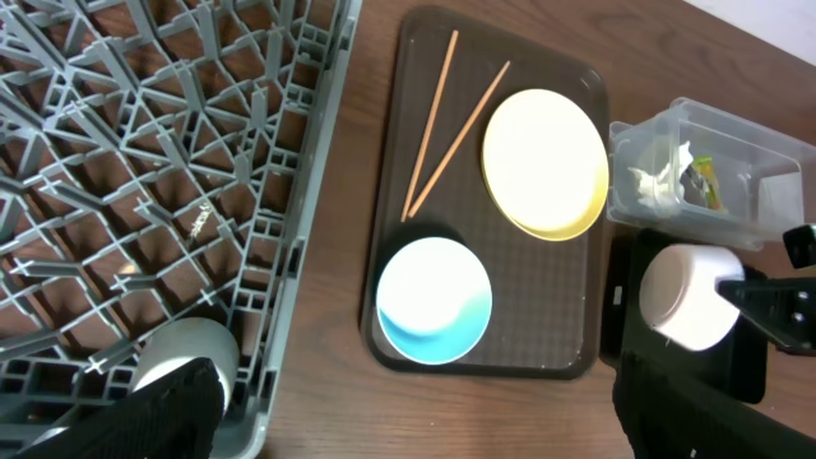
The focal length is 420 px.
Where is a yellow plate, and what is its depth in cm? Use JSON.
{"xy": [545, 166], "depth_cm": 52.0}
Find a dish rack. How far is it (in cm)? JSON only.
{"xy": [171, 96], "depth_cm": 36.6}
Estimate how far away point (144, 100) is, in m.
0.362
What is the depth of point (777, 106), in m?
0.719
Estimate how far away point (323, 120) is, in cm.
33.2
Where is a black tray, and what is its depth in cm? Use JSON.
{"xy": [539, 342], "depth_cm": 49.3}
